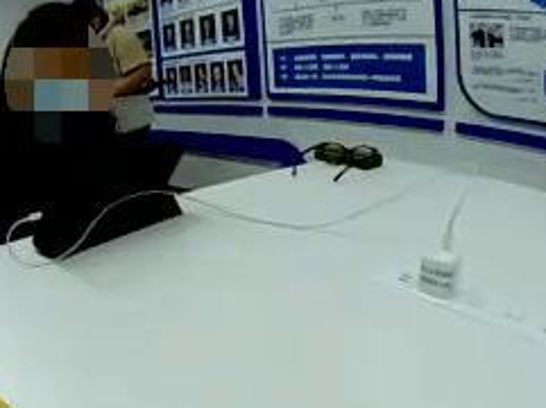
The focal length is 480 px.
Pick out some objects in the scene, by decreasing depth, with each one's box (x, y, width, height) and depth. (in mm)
black eyeglasses: [301, 141, 82, 40], 964 mm
white power adapter: [417, 249, 45, 50], 416 mm

